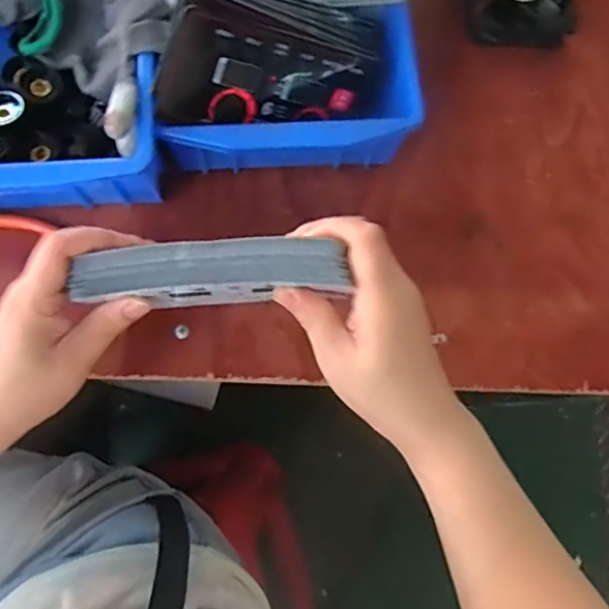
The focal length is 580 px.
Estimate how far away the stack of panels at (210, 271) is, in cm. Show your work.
Endpoints: (66, 282), (348, 264)
Actual size ≈ 15.9 cm
Size in the image = √((348 - 66)² + (282 - 264)²) = 283 px
Distance = focal length × actual size / size in the image = 580 × 15.9 / 283 = 32.6 cm
